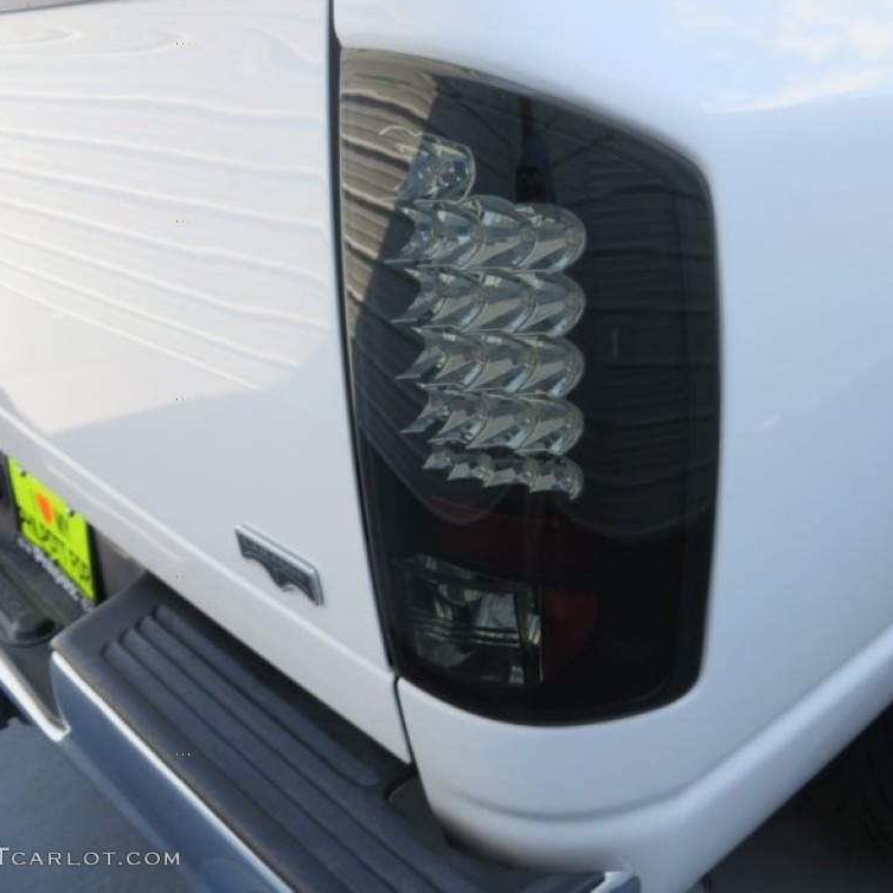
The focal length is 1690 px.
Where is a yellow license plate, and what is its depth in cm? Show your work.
Pixel: (52, 528)
Edge pixels: (7, 458), (94, 599)
Span in pixels = √((94 - 7)² + (599 - 458)²) = 166 px
True span ≈ 21.2 cm
Depth = focal length × true span / span in pixels = 1690 × 21.2 / 166 = 215.8 cm
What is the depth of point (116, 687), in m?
1.871
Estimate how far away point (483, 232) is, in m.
1.483
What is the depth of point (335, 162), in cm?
150.9
